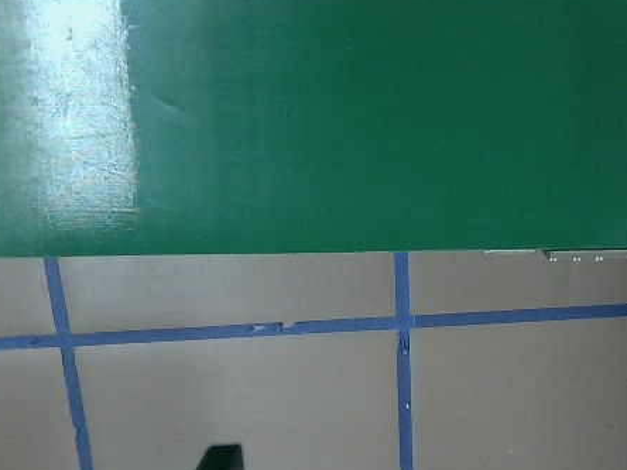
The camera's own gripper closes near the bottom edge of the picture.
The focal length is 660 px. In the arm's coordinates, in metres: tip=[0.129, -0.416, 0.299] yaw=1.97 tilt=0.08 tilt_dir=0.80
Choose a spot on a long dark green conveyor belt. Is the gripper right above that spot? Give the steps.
Long dark green conveyor belt: pixel (236, 120)
Where the gripper would land: (399, 244)
Gap right in the picture ≈ -0.092 m
Gap up in the picture ≈ 0.076 m
Picture right, in the arm's axes = (cos(yaw), sin(yaw)) = (cos(1.97), sin(1.97)) = (-0.389, 0.921)
Picture up, in the arm's axes = (-sin(yaw), cos(yaw)) = (-0.921, -0.389)
Move = gap right * picture right + gap up * picture up = -0.092 * (-0.389, 0.921) + 0.076 * (-0.921, -0.389) = (-0.034, -0.114) m
New position = tip + move = (0.129, -0.416) + (-0.034, -0.114) = (0.095, -0.530) m
Distance to move = sqrt((-0.034)^2 + (-0.114)^2) = 0.119 m
Lined up (within 0.02 m)? 0.119 >= 0.02, so no
